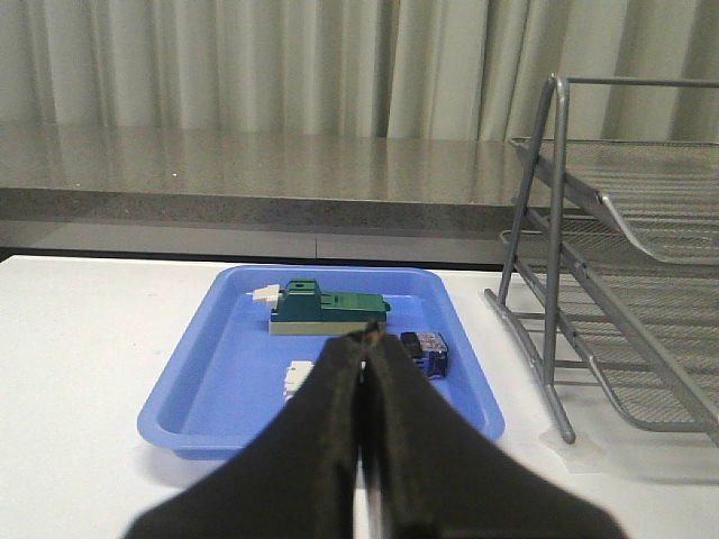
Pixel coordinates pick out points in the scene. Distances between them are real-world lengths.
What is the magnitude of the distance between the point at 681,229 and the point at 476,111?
0.905 meters

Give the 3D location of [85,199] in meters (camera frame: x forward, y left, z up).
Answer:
(0.737, 0.364, 0.060)

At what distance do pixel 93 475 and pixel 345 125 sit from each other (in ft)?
3.426

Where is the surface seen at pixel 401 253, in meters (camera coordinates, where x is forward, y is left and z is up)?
(0.764, -0.057, -0.012)

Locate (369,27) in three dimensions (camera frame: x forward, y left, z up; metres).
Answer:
(1.208, -0.019, 0.474)

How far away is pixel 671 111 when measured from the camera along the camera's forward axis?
4.136ft

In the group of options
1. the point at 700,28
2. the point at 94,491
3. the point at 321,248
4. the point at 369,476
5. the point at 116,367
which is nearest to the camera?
the point at 369,476

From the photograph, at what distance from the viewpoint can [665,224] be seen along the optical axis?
440 millimetres

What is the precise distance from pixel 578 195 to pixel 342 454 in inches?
16.08

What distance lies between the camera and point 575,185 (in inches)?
17.13

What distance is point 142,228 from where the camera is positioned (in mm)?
754

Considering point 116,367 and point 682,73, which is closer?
point 116,367

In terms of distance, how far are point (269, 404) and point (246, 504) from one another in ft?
1.361

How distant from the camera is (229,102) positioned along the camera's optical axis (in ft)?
4.282

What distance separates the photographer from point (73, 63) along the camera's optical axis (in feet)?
4.111

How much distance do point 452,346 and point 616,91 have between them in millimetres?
1015

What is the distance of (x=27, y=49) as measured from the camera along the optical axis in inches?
49.74

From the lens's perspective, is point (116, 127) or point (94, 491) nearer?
point (94, 491)

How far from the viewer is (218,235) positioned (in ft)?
2.482

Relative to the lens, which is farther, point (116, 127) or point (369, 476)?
point (116, 127)

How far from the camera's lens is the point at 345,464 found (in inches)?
2.99

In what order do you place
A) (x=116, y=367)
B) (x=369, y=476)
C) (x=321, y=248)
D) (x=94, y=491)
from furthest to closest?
(x=321, y=248) → (x=116, y=367) → (x=94, y=491) → (x=369, y=476)

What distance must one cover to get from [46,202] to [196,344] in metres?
0.389
